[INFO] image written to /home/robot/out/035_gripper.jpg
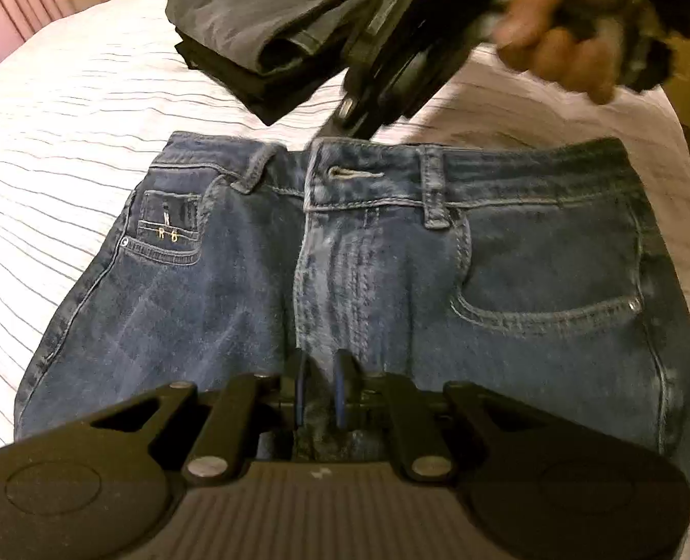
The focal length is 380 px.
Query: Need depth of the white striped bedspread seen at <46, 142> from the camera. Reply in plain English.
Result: The white striped bedspread seen at <46, 142> sits 389 mm from the camera.
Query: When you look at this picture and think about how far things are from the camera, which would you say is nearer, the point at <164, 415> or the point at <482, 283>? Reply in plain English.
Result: In this photo, of the point at <164, 415> and the point at <482, 283>, the one closer to the camera is the point at <164, 415>.
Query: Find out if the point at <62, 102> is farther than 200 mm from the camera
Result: yes
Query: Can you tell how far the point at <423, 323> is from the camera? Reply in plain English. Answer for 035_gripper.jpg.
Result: The distance between the lens and the point at <423, 323> is 179 mm.
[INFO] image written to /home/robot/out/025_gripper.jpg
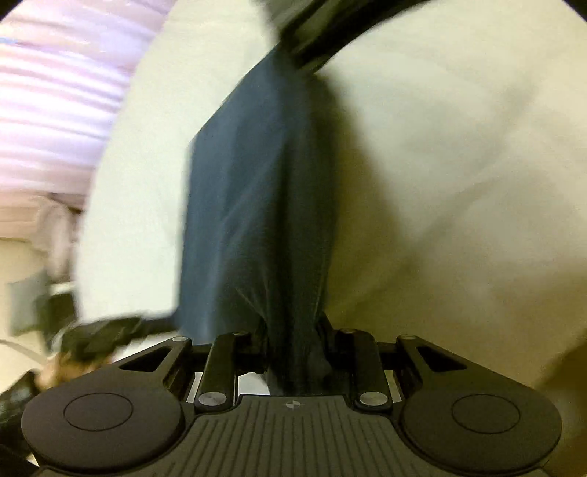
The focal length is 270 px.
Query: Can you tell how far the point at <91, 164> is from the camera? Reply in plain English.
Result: Seen from the camera, the point at <91, 164> lies at a depth of 1370 mm.
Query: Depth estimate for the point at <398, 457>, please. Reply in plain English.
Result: The estimated depth of the point at <398, 457> from the camera is 38 mm.
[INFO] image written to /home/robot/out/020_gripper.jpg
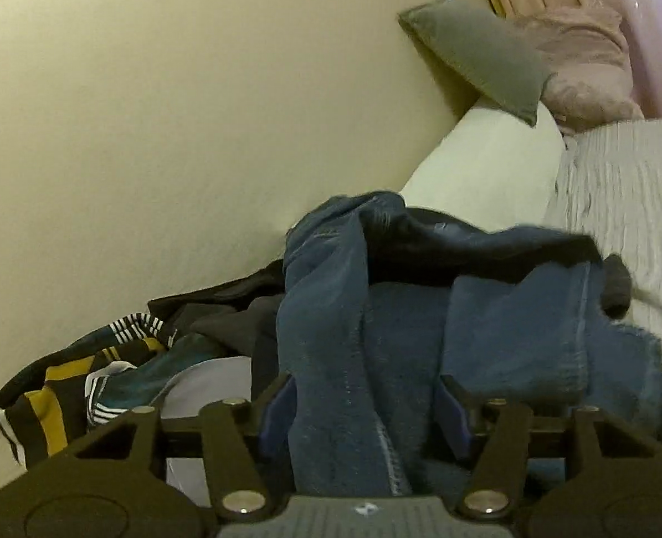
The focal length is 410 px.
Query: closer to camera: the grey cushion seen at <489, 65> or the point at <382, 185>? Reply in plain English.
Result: Between the grey cushion seen at <489, 65> and the point at <382, 185>, the one closer to the camera is the point at <382, 185>.
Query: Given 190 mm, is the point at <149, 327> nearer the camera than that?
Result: no
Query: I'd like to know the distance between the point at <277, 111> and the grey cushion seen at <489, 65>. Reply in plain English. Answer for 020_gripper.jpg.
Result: The straight-line distance between the point at <277, 111> and the grey cushion seen at <489, 65> is 581 mm.
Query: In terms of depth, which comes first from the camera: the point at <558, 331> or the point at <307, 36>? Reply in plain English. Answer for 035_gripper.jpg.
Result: The nearer to the camera, of the point at <558, 331> and the point at <307, 36>, is the point at <558, 331>.
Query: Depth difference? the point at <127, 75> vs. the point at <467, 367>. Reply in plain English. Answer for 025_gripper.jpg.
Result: Relative to the camera, the point at <127, 75> is deeper than the point at <467, 367> by 1058 mm.
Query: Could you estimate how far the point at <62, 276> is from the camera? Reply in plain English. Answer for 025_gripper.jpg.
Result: From the lens, the point at <62, 276> is about 1256 mm away.
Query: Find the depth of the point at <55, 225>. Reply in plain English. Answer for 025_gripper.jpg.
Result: The point at <55, 225> appears at a camera distance of 1253 mm.
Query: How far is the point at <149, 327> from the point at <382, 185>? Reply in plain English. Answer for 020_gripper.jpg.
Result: From the point at <149, 327> to the point at <382, 185> it is 478 mm.
